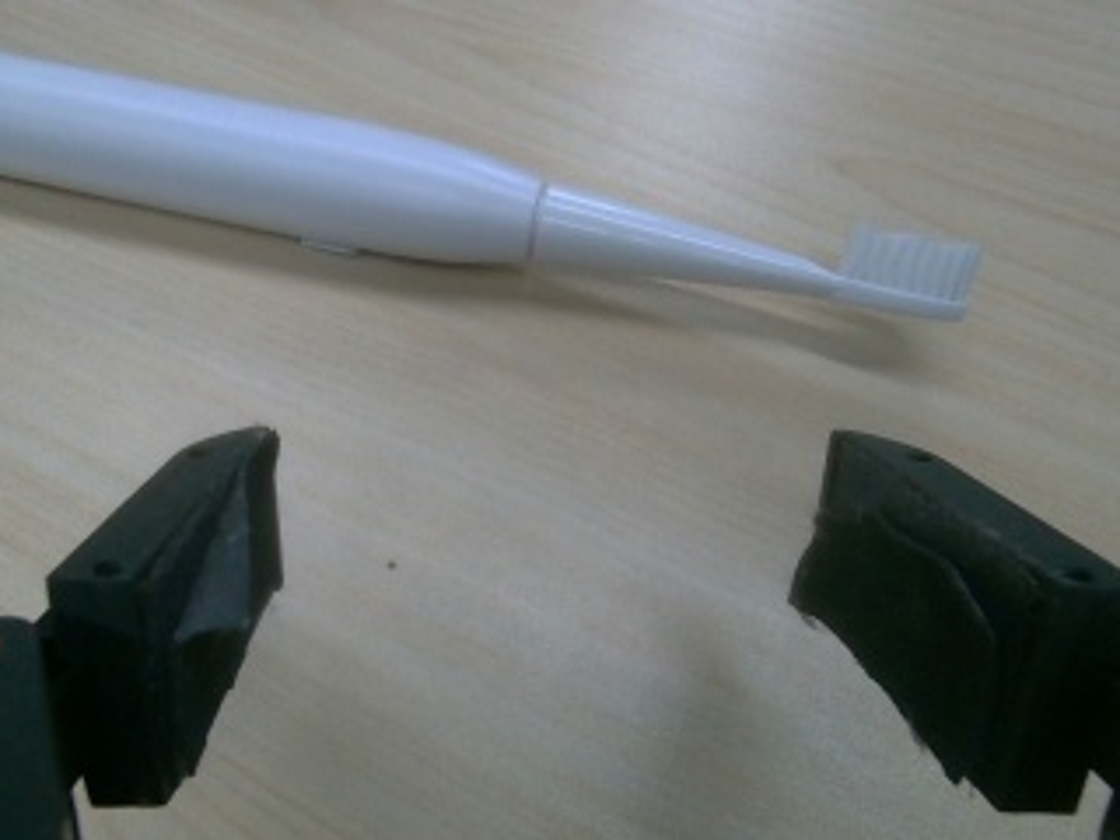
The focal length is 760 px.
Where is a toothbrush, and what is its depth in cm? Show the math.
Pixel: (355, 183)
Endpoints: (388, 254), (412, 134)
Span in the image = sqrt((412 - 388)^2 + (254 - 134)^2) = 122 px
Real span ≈ 2.4 cm
Distance = focal length * real span / span in the image = 760 * 2.4 / 122 = 15.0 cm
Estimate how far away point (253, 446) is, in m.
0.09
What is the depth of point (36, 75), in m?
0.16
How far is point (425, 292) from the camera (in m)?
0.16
